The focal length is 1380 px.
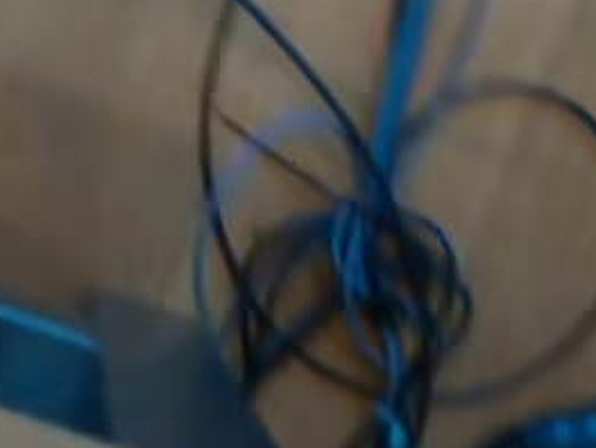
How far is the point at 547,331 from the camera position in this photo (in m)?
0.750

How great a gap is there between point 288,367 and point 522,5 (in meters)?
0.225

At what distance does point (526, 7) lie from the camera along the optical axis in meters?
0.733

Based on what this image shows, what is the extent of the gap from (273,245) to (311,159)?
0.158 feet

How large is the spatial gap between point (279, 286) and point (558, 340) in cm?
16.1

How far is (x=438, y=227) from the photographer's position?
0.731m

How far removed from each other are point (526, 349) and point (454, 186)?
0.099m

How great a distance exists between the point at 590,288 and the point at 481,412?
0.297 ft

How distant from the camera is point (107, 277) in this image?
2.256 feet

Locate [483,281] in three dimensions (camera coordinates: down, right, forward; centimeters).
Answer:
(3.1, 10.0, 74.0)

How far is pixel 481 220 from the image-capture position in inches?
29.03

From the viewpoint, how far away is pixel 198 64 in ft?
2.259

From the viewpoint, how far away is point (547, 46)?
0.738 meters

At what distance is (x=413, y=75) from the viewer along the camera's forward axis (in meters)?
0.723

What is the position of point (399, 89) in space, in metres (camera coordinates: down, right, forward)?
(-0.069, 0.052, 0.716)

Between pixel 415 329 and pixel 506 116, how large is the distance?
122mm

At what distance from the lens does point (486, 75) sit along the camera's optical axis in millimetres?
733

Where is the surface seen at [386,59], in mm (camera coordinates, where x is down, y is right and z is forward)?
(-83, 45, 714)
